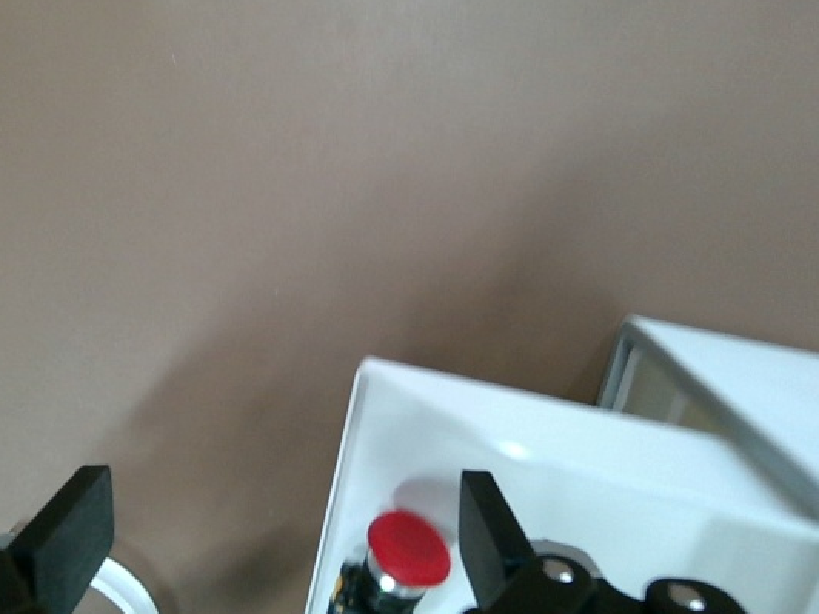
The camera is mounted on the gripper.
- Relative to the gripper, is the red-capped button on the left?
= Nope
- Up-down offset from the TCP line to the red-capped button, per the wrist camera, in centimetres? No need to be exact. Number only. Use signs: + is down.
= +7
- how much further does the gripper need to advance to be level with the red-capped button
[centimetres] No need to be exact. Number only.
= 8
